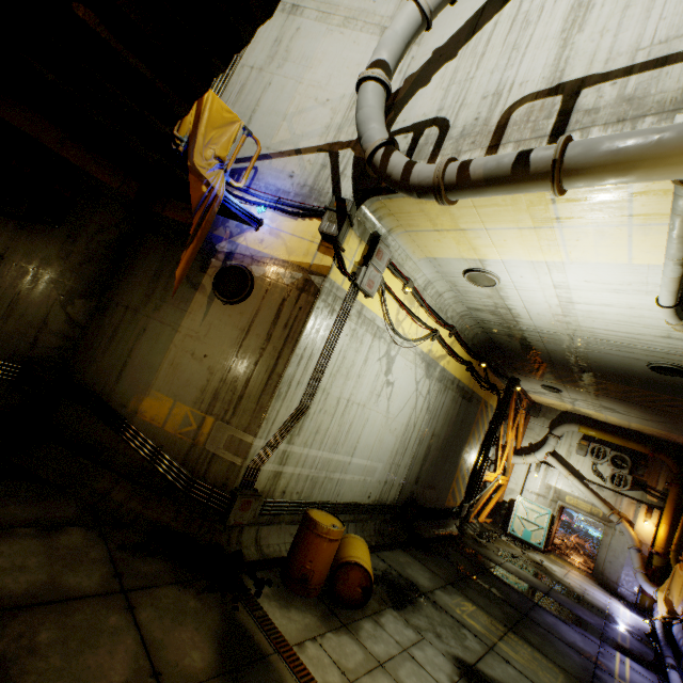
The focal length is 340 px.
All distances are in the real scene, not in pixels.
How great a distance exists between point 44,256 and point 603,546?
2318 centimetres

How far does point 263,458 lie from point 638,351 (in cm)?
923

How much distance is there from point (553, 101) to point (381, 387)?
628cm

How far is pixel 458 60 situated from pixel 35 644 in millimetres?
10245

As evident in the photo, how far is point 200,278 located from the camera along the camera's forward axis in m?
6.88

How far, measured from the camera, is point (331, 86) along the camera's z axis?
742 centimetres

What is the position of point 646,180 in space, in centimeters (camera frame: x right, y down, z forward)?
(311, -164, 349)

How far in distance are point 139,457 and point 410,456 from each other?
7.27 m

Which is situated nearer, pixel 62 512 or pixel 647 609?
pixel 62 512

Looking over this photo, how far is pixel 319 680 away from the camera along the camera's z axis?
4.31m

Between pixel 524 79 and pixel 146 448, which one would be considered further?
pixel 146 448

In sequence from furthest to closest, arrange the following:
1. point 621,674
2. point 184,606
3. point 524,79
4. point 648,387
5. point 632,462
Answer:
1. point 632,462
2. point 648,387
3. point 621,674
4. point 524,79
5. point 184,606

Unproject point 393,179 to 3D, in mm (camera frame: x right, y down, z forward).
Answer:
(821, -2565, 5418)

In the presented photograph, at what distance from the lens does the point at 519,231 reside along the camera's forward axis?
19.4 ft

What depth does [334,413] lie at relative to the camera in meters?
7.59

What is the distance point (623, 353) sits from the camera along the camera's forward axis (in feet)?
29.1

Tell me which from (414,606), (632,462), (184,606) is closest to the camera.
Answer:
(184,606)

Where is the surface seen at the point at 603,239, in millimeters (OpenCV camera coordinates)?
(4070, -1583, 5305)

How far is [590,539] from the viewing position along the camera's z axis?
2783 centimetres

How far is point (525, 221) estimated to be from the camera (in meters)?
5.62

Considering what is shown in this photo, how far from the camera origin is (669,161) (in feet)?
10.6

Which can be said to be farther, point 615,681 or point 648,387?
point 648,387

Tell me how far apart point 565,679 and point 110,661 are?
26.6ft
